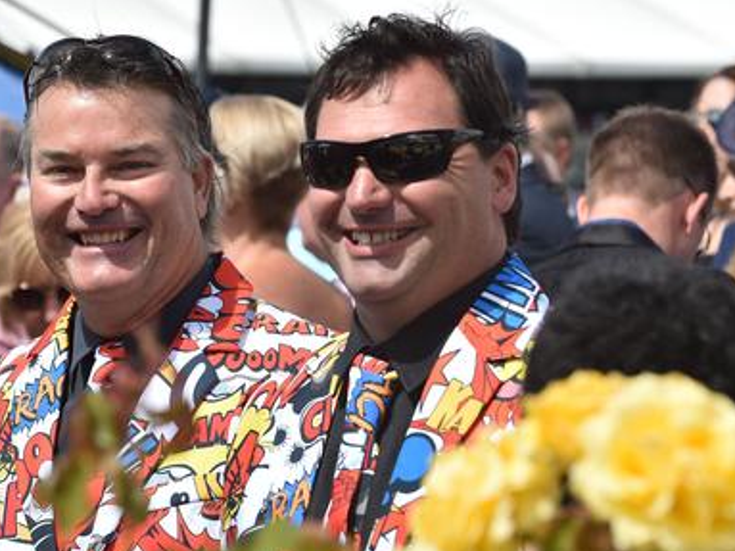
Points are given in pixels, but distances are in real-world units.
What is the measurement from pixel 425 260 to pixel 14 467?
35.5 inches

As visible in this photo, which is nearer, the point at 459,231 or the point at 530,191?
the point at 459,231

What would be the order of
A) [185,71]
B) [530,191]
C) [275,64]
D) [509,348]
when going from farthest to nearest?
[275,64], [530,191], [185,71], [509,348]

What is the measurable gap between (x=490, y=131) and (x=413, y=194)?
25cm

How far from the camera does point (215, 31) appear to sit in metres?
29.6

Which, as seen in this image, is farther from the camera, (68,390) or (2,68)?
(2,68)

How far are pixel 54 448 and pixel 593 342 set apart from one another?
2.60m

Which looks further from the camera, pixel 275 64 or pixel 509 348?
pixel 275 64

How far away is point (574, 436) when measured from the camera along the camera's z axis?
296cm

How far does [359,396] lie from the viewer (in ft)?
19.1

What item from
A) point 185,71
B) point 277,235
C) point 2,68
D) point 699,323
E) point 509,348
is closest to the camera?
point 699,323

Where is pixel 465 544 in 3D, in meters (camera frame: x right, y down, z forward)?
(0.08, 0.21, 2.98)

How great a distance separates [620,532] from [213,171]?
14.3ft

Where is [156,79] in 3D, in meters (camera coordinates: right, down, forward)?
(-0.38, -0.35, 6.82)

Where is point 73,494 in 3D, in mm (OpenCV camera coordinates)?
(-223, 166, 2891)

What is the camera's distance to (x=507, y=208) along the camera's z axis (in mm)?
6524

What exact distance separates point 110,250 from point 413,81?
0.78m

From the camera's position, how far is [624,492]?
9.34 feet

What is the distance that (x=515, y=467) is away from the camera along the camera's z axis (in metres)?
3.00

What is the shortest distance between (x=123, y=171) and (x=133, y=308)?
9.8 inches

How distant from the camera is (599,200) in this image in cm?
931

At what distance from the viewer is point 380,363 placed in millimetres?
5897

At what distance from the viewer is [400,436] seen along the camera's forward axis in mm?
5752
